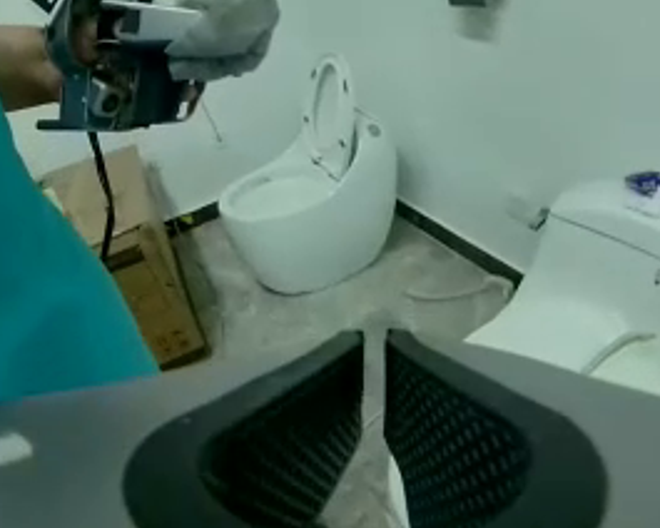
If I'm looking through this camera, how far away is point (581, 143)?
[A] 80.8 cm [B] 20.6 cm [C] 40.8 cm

A

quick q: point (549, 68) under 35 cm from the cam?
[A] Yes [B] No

B

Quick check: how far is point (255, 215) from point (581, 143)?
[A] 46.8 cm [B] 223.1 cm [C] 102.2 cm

C

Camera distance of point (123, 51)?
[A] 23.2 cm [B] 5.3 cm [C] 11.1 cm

A

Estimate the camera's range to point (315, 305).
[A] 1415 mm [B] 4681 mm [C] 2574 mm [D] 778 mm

A

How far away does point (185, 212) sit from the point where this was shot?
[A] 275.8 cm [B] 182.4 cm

B

